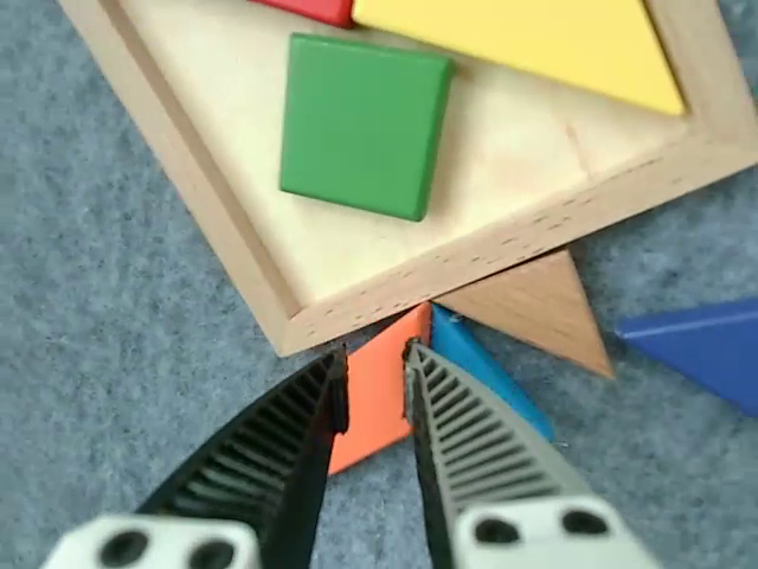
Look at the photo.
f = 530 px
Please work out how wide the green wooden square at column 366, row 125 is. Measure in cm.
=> ~3.5 centimeters
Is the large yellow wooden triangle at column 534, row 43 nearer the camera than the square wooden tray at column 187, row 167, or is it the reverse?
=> the large yellow wooden triangle
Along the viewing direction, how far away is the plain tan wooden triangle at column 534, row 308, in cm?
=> ~12.4 centimeters
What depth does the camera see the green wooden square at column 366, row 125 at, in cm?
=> ~11.7 centimeters
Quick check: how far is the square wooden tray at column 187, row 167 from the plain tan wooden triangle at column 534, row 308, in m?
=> ~0.091 meters
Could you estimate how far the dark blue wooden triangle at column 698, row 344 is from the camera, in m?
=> ~0.118 meters
